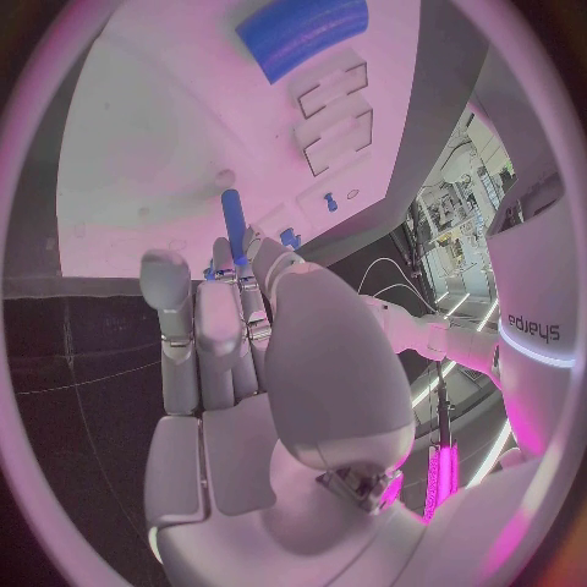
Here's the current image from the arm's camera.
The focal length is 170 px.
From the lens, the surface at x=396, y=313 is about 36.7 cm away.
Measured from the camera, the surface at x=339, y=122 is 10.5 cm away.
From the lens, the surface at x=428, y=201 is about 226.6 cm away.
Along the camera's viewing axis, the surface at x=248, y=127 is 10.1 cm out.
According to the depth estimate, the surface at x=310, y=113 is 9.5 cm from the camera.
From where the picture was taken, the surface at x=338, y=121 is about 10.5 cm away.
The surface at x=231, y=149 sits 11.1 cm from the camera.
